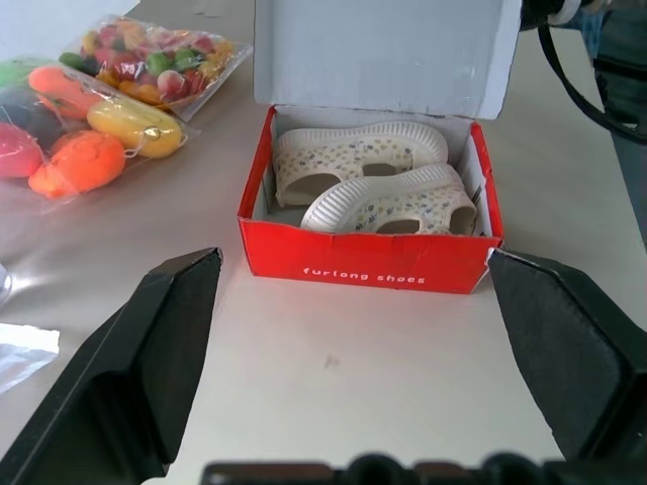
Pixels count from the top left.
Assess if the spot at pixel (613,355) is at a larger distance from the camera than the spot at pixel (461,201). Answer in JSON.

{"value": false}

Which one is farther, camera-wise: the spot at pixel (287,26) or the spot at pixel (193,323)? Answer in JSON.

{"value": "spot at pixel (287,26)"}

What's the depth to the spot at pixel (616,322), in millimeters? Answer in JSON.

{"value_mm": 64}

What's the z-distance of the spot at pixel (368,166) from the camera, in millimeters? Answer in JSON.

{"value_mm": 353}

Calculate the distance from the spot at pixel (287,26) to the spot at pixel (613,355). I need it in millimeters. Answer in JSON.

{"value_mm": 352}

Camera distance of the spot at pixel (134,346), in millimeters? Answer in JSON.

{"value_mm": 61}

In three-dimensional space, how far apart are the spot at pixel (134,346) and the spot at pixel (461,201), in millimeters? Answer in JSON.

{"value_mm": 299}

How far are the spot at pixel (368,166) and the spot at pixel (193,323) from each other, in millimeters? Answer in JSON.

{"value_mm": 292}

